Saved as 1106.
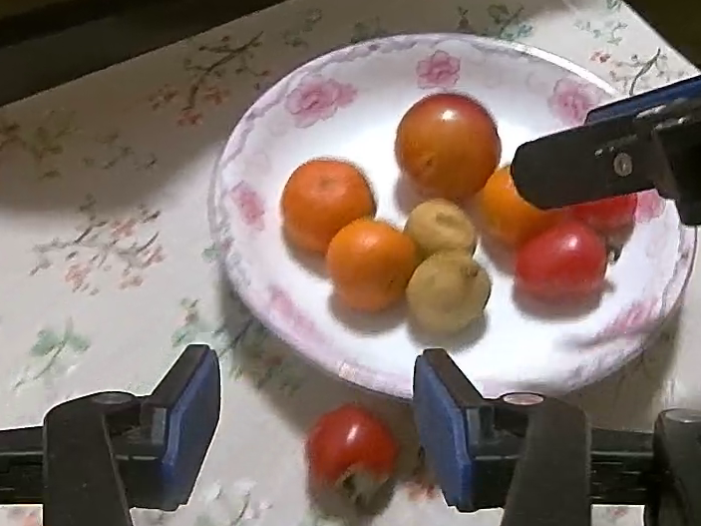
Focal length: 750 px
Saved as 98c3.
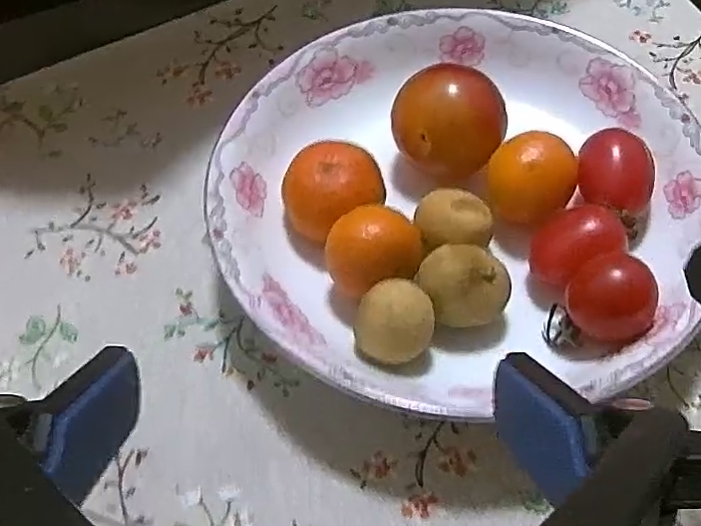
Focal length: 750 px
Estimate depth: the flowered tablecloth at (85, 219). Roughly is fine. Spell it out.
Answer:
Two hundred eighty-seven millimetres
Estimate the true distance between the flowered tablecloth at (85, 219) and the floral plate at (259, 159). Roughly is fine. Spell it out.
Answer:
Seventy-seven millimetres
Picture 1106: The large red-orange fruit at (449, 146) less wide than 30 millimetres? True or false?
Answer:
False
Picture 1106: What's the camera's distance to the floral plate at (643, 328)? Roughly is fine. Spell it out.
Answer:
Two hundred twenty-four millimetres
